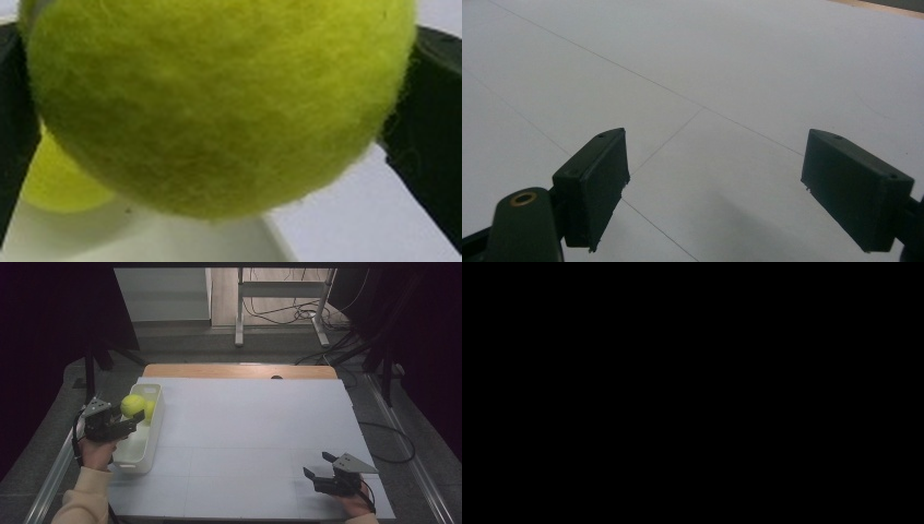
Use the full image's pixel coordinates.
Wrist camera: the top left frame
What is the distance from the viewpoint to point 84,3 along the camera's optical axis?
0.061 metres

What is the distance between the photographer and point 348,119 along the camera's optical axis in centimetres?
6.9

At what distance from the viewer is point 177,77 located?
0.060 metres

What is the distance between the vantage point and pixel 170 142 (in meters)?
0.065

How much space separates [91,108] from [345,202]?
23.7cm

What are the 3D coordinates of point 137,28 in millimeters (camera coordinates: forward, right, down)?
(59, -11, -12)

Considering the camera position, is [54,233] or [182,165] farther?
[54,233]

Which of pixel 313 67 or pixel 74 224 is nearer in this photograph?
pixel 313 67

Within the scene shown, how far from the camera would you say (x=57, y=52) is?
0.065 meters

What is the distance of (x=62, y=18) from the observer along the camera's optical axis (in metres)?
0.063

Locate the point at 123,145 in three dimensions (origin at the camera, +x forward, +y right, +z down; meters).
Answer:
(0.066, -0.014, 0.002)

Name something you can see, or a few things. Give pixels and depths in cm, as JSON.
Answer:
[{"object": "tennis ball", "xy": [219, 20], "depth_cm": 5.9}]

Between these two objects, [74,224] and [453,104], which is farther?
[74,224]

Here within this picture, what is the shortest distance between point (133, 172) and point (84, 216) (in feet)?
0.641

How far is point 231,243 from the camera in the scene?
191 millimetres

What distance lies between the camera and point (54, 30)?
0.211ft

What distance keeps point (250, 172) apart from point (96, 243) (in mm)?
195
